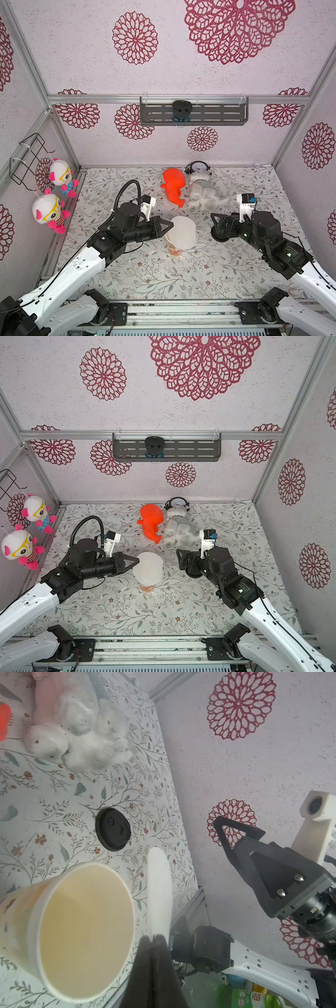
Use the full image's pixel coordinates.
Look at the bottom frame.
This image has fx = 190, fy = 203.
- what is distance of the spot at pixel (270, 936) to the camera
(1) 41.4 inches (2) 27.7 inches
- 2
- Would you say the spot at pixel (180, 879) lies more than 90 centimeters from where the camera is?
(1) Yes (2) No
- 2
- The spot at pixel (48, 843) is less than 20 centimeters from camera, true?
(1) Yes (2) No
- 2
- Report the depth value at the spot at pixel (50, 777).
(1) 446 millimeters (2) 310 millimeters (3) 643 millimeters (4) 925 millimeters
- 2
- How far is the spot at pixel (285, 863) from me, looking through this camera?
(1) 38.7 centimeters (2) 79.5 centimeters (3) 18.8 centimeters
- 3
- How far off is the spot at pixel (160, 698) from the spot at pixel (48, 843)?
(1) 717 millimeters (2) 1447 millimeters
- 1
